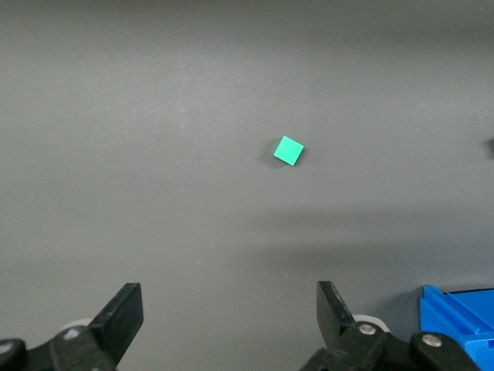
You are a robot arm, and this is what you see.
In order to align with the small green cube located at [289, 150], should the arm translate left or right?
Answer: From what I can see, right.
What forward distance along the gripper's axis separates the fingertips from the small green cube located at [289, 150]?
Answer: Around 12.7 in forward.
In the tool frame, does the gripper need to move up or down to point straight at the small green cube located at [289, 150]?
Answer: Shift up.
